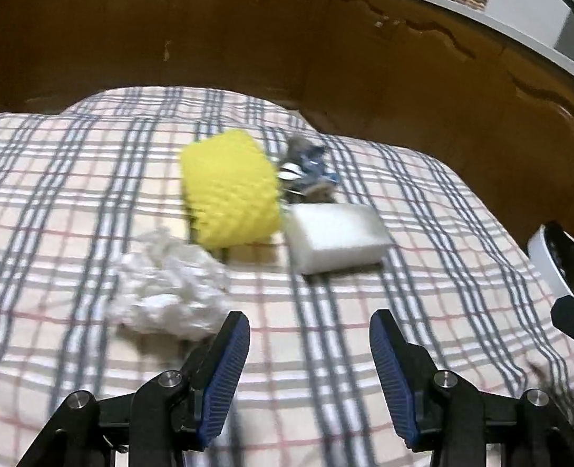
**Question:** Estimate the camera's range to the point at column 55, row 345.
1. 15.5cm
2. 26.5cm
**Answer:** 1.

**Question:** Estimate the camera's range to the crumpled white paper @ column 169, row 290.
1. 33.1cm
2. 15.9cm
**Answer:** 2.

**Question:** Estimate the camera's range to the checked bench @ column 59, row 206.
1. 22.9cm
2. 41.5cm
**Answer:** 1.

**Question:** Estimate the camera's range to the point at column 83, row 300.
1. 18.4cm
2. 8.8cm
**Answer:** 1.

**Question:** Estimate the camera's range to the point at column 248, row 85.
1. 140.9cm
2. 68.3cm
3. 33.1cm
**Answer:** 1.

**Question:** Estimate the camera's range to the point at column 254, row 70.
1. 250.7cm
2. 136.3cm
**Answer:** 2.

